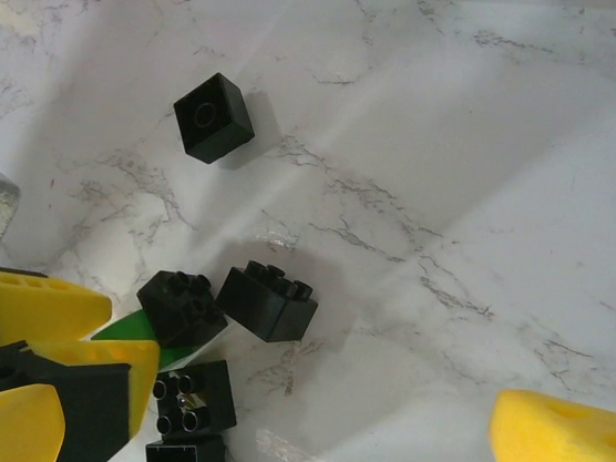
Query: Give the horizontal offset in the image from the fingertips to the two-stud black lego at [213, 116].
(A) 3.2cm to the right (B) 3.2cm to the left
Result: (B) 3.2cm to the left
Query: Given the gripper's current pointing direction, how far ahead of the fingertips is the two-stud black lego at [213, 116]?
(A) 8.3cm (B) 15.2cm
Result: (B) 15.2cm
